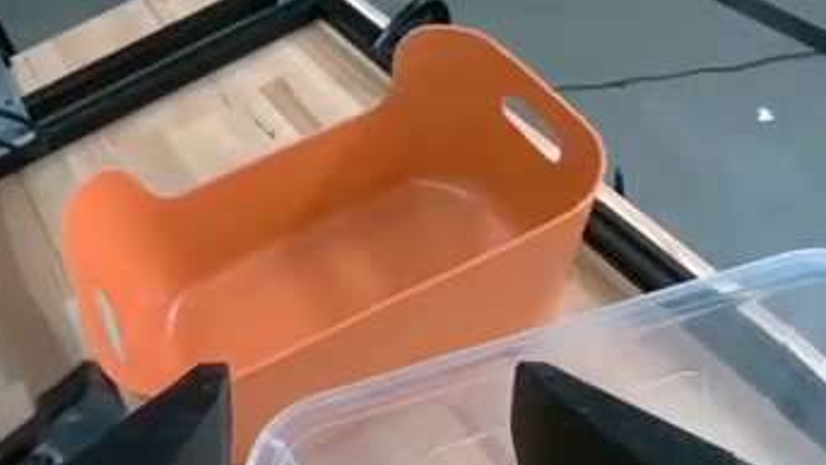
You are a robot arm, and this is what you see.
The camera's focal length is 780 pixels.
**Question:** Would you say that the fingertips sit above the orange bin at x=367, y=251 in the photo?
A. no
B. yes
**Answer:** A

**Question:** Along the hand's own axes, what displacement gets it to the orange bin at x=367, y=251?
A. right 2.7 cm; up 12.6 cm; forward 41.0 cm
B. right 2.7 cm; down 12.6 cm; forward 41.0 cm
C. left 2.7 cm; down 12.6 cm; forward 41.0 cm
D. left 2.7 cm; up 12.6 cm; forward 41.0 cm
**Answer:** B

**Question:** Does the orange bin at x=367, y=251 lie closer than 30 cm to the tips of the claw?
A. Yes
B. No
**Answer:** B

